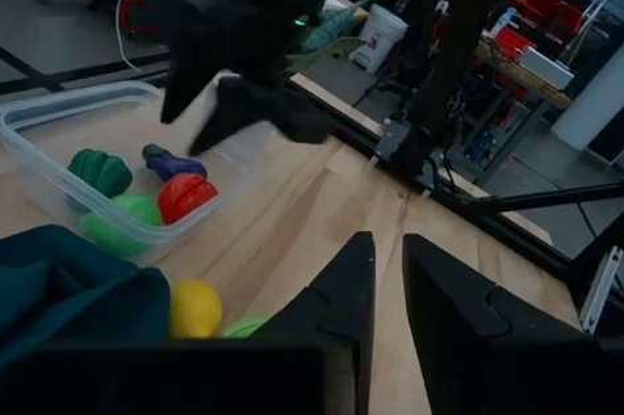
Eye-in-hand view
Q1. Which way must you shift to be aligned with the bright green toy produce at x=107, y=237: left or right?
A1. That's left.

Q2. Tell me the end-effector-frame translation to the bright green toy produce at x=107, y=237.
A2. Move 20.1 cm left, 9.7 cm down and 19.8 cm forward.

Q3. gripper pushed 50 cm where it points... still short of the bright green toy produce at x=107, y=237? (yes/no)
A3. No.

